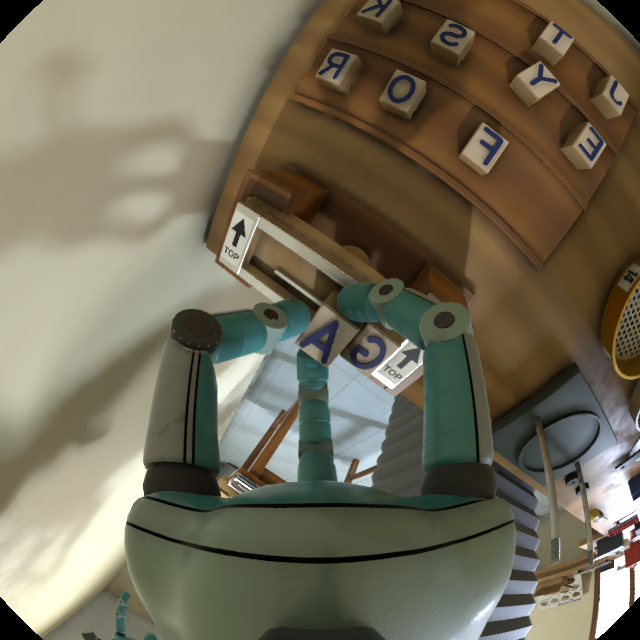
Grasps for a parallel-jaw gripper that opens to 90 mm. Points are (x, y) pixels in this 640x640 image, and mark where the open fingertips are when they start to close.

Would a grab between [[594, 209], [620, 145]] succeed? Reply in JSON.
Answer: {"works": false, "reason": "misses"}

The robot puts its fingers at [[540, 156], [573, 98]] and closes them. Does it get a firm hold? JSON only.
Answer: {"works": false, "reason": "slips"}

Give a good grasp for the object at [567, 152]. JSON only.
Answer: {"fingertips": [[559, 124], [596, 168]]}

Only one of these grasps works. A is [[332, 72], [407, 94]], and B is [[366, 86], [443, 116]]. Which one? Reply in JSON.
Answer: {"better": "B", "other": "finger_hits_object"}

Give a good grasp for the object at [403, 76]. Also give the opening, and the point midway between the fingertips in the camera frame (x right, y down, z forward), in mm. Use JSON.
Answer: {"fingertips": [[377, 87], [432, 112]], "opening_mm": 45, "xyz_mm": [61, -160, 128]}

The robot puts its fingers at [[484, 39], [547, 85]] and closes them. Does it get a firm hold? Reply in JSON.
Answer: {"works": false, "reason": "misses"}

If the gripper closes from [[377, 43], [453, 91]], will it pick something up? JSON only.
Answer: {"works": false, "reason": "misses"}

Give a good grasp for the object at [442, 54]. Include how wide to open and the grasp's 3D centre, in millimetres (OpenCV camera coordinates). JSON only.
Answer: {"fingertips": [[426, 34], [479, 62]], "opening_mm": 45, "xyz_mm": [97, -199, 89]}

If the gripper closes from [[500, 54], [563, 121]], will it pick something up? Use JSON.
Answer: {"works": true}

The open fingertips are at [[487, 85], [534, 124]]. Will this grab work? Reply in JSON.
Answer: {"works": false, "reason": "slips"}

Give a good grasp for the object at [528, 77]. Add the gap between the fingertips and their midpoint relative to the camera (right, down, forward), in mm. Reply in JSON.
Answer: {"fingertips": [[510, 64], [550, 110]], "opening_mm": 45, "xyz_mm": [153, -169, 79]}

